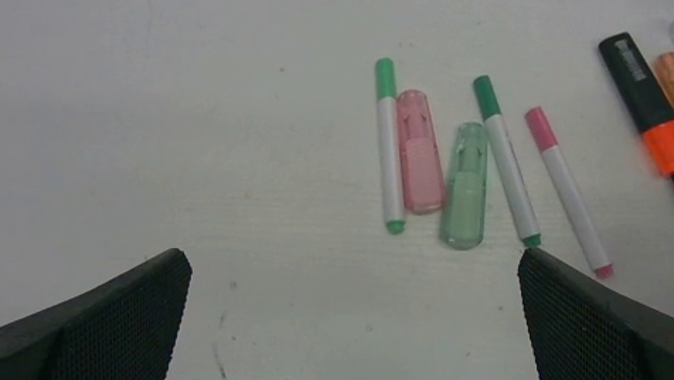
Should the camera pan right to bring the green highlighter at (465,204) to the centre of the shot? yes
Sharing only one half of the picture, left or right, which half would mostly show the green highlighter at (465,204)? right
